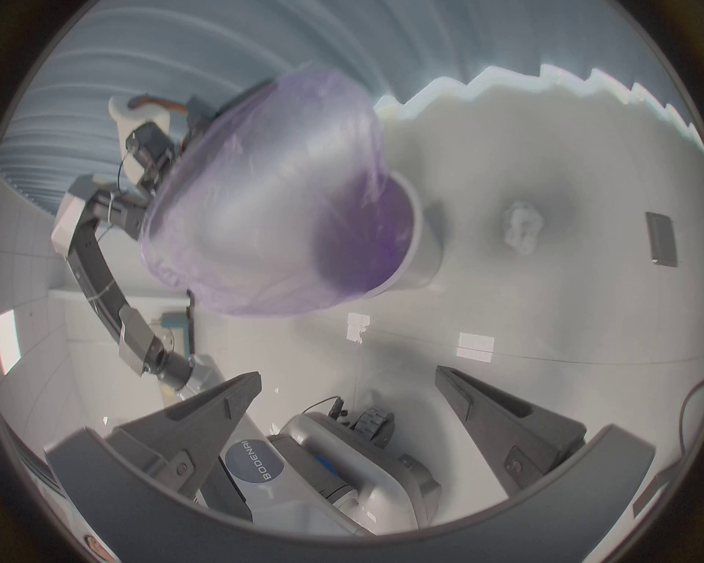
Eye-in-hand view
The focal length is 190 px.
Q: is the point at <435, 422> further away than 80 centimetres from cam
(Y/N)
A: N.
Q: Identify the one closer to the camera: the point at <504, 382> or the point at <391, 415>.
A: The point at <504, 382>.
Q: Need depth of the point at <414, 356> from the camera.
A: 45.3 centimetres.
Q: In this image, is the point at <380, 337> over 100 centimetres away from the camera? (Y/N)
A: N.
Q: how about the point at <329, 367>, is it farther than 34 centimetres from the camera
(Y/N)
A: Y.
Q: Distance of the point at <418, 182> from the lens?
A: 48.4 centimetres.
Q: Report the point-to-point distance between the point at <329, 367> and the point at <435, 422>.
A: 38.6 centimetres.
